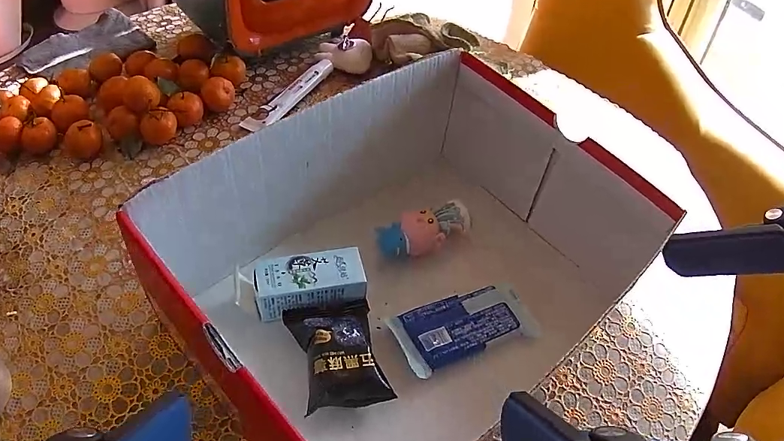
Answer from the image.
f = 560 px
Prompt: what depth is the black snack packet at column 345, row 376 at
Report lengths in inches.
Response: 12.6

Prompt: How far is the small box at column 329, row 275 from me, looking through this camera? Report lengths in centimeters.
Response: 35.5

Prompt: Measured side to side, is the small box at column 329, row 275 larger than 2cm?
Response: Yep.

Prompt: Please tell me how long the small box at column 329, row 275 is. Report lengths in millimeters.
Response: 70

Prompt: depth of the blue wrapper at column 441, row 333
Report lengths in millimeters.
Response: 354

